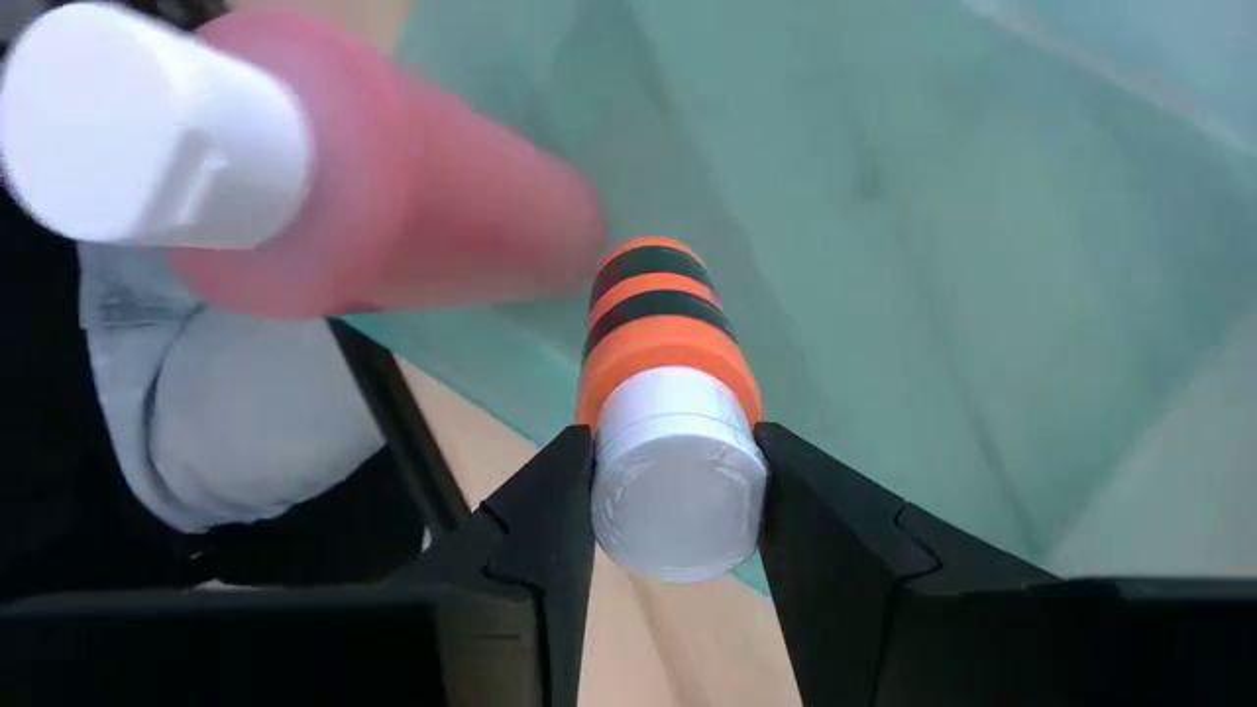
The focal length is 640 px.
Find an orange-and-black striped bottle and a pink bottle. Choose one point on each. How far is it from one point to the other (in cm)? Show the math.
Orange-and-black striped bottle: pixel (670, 405), depth ≈ 9.4 cm
Pink bottle: pixel (250, 148), depth ≈ 8.5 cm
Difference across the image ≈ 6.7 cm
Depth difference = 9.4 - 8.5 = 0.9 cm
Distance = sqrt(difference across the image^2 + depth difference^2) = sqrt(6.7^2 + 0.9^2) = 6.8 cm
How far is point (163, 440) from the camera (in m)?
0.42
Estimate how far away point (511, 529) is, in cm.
7.0
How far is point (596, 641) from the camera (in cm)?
24.4
